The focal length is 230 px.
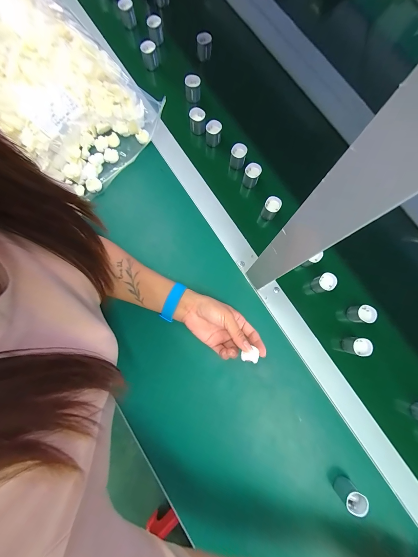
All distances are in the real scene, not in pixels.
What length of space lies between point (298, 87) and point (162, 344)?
635 mm

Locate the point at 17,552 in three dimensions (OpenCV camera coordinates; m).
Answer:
(-0.106, 0.152, 0.130)

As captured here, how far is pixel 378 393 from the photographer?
1.487 ft

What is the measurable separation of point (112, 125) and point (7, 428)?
0.51 meters

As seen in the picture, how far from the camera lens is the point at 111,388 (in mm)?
250

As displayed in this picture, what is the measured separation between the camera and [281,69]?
0.57m

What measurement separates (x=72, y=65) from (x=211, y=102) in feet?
0.90

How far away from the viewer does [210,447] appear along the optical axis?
37.3 centimetres

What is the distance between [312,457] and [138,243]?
45.6 centimetres

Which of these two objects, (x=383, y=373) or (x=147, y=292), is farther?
(x=383, y=373)

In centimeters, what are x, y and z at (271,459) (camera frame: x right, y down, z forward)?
(9.6, 28.1, 36.1)

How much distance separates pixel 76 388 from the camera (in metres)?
0.21

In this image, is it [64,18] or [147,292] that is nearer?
[147,292]

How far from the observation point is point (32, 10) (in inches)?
16.48

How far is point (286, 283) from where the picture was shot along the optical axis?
0.49m

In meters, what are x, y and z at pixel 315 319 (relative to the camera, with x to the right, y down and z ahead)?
(0.218, 0.084, 0.479)

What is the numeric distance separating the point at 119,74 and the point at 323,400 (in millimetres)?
687

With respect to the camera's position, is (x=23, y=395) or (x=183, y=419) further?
(x=183, y=419)

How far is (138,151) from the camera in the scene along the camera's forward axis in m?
0.47

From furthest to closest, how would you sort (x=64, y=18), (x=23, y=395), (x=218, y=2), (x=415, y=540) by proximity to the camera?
(x=218, y=2) > (x=64, y=18) > (x=415, y=540) > (x=23, y=395)

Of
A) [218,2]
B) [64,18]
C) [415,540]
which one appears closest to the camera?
[415,540]

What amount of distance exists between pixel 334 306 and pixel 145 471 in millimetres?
429

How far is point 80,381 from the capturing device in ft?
0.69
